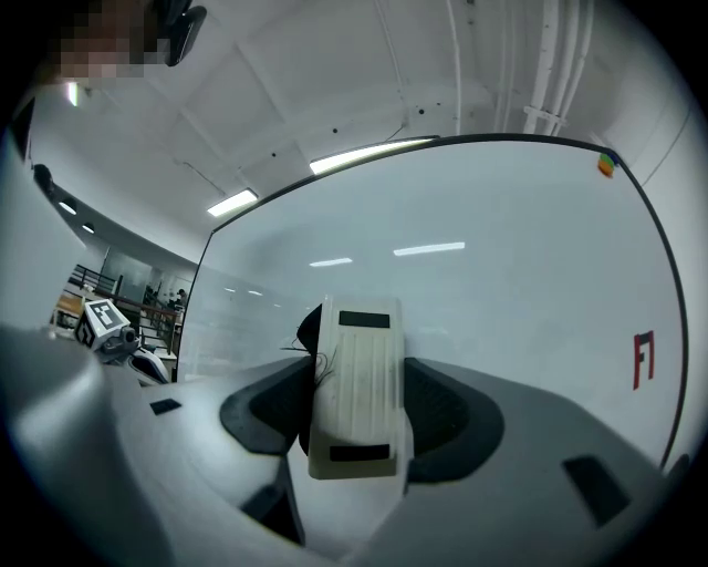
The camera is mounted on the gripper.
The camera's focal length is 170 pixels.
Query: How far is the spot at (439, 377) from where the picture was taken, in cm? Answer in a sentence.
Result: It's about 6.3 cm away.
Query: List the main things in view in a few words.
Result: Whiteboard, eraser, gripper fingers, ceiling lights, pipes
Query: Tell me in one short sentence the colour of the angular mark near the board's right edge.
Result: The angular mark is red.
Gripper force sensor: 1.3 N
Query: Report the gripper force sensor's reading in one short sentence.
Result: The gripper force sensor reads 1.3 N.
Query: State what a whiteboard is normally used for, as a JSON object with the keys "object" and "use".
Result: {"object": "whiteboard", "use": "writing and drawing with erasable markers"}
Query: In this image, which is closer: the glossy white whiteboard at (499, 333) or the cream plastic eraser at (356, 382)? Answer in a sentence.
Result: The cream plastic eraser is closer.
